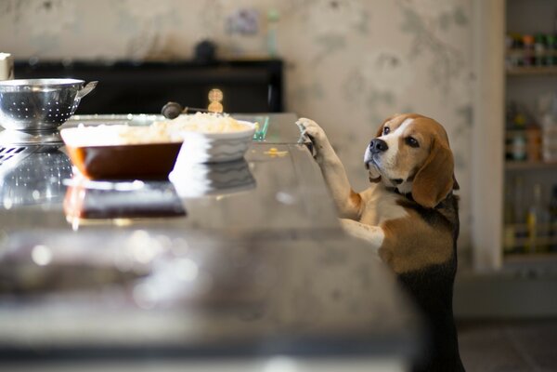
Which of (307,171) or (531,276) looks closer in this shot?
(307,171)

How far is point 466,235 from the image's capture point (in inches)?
163

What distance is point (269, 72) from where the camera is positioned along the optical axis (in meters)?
3.78

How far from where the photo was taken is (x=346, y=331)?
62 centimetres

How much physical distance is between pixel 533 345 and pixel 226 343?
3.17m

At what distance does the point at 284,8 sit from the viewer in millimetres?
3930

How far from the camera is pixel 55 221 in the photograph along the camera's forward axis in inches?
38.3

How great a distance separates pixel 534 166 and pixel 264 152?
2.65 m

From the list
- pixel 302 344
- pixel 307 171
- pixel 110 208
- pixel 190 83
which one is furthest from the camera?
pixel 190 83

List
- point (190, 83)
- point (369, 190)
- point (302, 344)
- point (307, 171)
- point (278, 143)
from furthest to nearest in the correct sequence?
point (190, 83), point (369, 190), point (278, 143), point (307, 171), point (302, 344)

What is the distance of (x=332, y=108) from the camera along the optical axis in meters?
4.06

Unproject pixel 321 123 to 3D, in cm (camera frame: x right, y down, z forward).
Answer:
(21, -31, 407)

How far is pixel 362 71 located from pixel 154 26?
3.37 feet

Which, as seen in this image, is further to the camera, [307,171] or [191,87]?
[191,87]

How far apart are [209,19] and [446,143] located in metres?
2.24

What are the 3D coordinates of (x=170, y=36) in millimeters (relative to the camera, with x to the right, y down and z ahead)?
(-513, -707, 3922)

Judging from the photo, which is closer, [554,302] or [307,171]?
[307,171]

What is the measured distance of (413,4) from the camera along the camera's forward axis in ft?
13.1

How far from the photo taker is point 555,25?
398 cm

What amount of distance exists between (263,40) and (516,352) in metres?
1.82

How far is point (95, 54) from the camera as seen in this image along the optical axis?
12.8 feet

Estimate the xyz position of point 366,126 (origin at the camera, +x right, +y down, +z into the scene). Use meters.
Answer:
(0.43, -0.29, 4.09)

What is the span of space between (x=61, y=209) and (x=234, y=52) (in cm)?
299
